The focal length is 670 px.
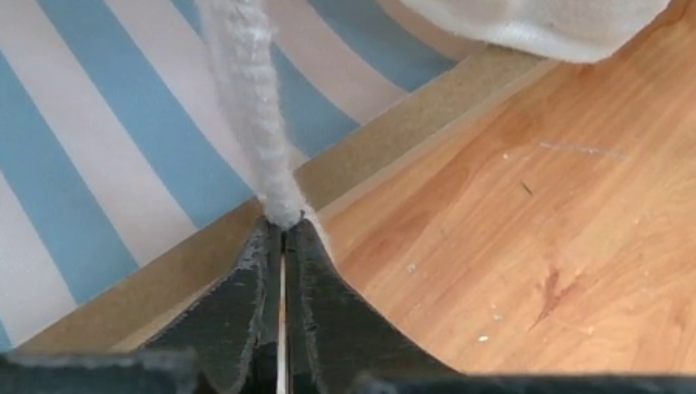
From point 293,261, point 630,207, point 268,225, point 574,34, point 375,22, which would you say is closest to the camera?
point 293,261

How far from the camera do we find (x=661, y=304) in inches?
11.64

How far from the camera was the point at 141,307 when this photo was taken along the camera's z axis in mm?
154

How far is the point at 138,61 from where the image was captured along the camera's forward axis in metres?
0.22

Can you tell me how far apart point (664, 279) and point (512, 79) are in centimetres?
16.1

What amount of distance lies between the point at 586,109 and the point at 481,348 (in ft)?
0.41

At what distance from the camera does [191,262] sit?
15.8 cm

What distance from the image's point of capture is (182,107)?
216mm

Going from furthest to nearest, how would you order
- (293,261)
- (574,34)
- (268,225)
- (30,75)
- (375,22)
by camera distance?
(375,22)
(30,75)
(574,34)
(268,225)
(293,261)

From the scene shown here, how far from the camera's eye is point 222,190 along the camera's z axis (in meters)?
0.21

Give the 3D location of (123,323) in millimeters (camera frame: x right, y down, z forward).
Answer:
(-52, 29, 152)

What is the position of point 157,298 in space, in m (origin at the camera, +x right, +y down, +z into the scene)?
(-0.045, 0.024, 0.155)

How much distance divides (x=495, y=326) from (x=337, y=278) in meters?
0.19

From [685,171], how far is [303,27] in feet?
0.64

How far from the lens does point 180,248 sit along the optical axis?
159mm

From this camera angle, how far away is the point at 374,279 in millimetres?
286

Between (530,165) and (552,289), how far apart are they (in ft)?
0.18

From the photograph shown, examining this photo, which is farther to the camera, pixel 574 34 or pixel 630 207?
pixel 630 207

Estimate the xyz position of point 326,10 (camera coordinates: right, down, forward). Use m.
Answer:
(-0.008, -0.066, 0.233)

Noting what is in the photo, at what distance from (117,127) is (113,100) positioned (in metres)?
0.01

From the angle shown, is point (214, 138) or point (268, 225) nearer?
point (268, 225)

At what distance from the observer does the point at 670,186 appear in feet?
1.03
